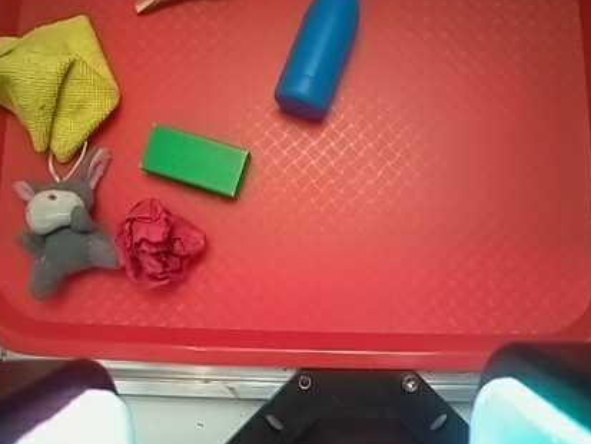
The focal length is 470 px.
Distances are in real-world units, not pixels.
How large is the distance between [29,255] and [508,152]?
1.041 feet

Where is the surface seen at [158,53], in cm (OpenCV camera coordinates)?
(-9.1, -11.2, 30.8)

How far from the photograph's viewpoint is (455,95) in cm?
30.6

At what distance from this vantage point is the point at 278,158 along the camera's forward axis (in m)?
0.30

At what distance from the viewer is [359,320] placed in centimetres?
29.5

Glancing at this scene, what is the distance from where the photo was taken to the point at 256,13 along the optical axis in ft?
1.02

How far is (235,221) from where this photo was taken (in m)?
0.30

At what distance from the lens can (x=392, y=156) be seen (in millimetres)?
303

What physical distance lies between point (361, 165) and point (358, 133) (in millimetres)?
21

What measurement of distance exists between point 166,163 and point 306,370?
15.2cm

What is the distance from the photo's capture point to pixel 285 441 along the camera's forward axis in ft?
0.90

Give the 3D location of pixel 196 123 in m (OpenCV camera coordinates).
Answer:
(-0.064, -0.064, 0.304)

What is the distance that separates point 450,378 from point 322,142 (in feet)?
0.55

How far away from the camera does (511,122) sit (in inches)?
12.02

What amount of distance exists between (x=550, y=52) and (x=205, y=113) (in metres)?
0.23

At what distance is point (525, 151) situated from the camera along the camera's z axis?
0.997ft

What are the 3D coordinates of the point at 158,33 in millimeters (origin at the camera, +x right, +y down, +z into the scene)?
(-92, -126, 309)

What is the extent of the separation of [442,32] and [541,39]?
68mm
